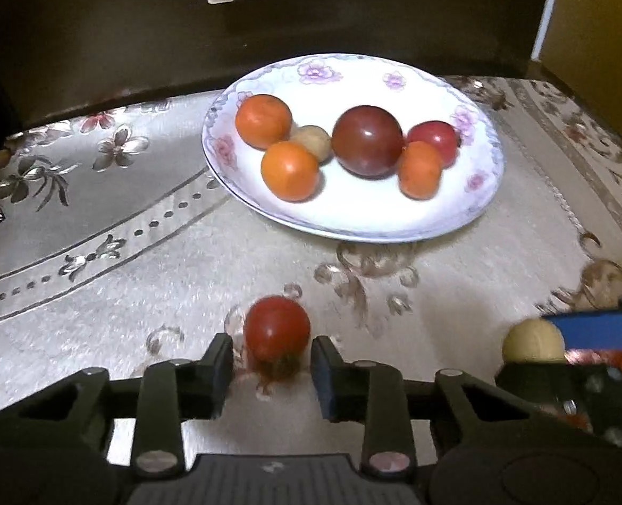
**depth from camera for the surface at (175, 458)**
0.060 metres

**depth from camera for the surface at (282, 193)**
0.208 metres

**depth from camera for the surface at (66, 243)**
0.203 metres

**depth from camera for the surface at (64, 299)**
0.180 metres

